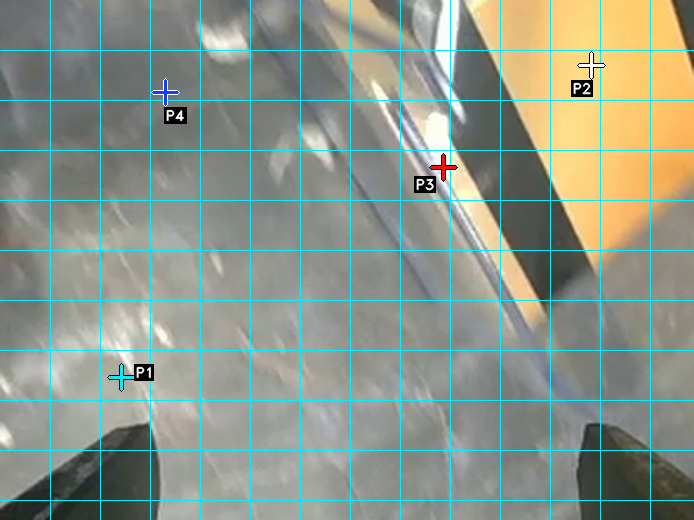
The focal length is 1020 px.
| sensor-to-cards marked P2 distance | 17.3 cm |
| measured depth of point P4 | 16.0 cm |
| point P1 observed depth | 17.6 cm |
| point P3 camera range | 17.0 cm |
